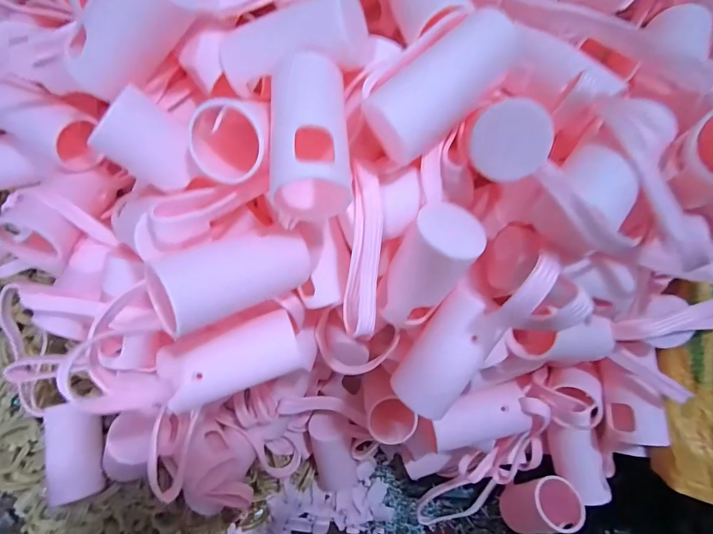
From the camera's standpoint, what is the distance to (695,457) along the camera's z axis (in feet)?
0.728

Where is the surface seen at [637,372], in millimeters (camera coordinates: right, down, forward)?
(169, 63, 222)

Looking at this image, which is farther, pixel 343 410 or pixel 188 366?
pixel 343 410

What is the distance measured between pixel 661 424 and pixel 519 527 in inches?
4.93

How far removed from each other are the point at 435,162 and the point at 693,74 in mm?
105

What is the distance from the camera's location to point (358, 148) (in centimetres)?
16.9

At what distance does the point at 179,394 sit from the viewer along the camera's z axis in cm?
15.8

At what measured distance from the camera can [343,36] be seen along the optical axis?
16.0 cm

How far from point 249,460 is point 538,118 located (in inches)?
10.37

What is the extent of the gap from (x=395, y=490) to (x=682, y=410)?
221 millimetres

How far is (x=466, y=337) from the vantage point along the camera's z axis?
163 mm

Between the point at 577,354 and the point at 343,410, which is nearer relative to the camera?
the point at 577,354

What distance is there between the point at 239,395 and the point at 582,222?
215 millimetres

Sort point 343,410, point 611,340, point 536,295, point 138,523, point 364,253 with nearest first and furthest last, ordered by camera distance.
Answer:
point 536,295
point 364,253
point 611,340
point 343,410
point 138,523

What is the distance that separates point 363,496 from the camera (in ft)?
1.057

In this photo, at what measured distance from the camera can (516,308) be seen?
13.9 cm

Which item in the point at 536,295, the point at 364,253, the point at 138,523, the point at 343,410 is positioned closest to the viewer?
the point at 536,295

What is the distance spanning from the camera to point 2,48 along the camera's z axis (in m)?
0.196

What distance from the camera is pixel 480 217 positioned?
0.659ft

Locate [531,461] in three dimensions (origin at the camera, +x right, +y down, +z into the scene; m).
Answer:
(0.130, 0.145, 0.275)

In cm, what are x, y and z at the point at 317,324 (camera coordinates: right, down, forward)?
(-2.3, 3.3, 21.3)

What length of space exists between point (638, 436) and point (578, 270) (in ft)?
0.445

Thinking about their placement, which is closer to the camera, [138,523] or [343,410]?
[343,410]
